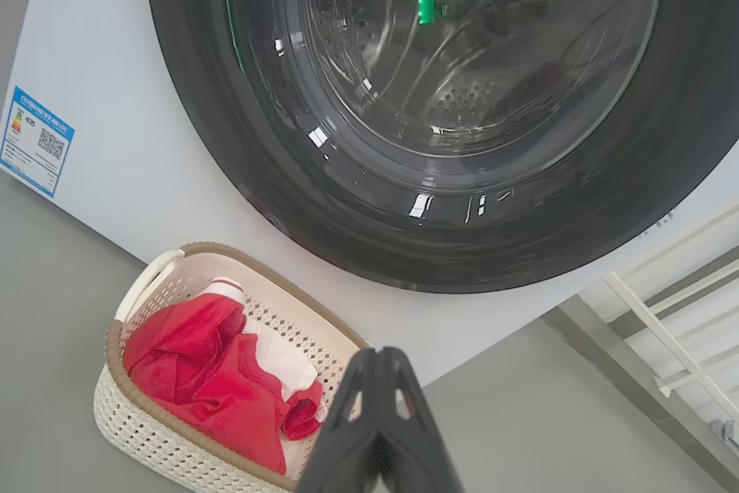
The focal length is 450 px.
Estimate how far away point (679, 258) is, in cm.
147.8
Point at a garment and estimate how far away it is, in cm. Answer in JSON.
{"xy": [212, 363], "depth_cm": 45.2}
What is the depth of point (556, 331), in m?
1.458
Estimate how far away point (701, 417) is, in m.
1.769
